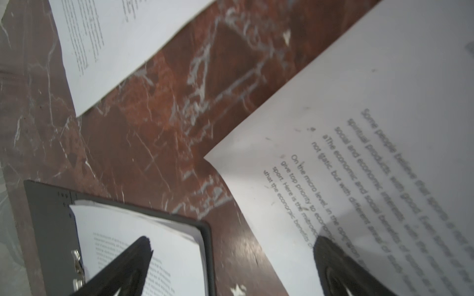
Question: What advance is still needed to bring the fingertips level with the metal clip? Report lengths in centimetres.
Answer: about 10.0 cm

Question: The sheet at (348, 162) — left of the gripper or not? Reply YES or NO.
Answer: NO

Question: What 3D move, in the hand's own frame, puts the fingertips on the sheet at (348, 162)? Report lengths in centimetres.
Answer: right 6.1 cm, up 4.4 cm and forward 1.0 cm

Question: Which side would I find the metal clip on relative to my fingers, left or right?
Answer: left

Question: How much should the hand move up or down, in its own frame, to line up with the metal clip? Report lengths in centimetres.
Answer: down 19.9 cm

